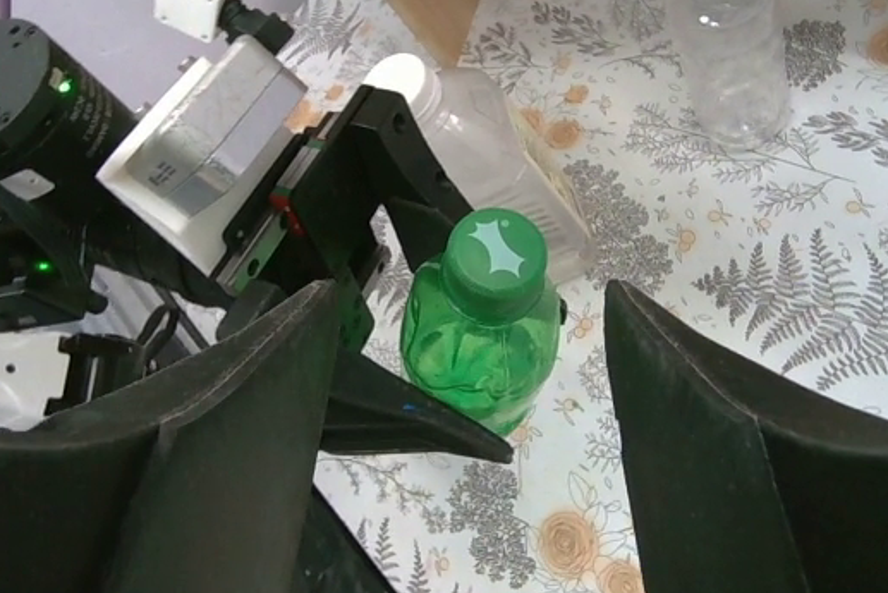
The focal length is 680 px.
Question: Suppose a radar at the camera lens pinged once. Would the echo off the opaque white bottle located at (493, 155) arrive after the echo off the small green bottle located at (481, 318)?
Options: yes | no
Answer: yes

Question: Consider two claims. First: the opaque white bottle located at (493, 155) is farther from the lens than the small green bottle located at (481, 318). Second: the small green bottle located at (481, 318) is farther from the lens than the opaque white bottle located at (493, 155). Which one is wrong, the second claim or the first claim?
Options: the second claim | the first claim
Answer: the second claim

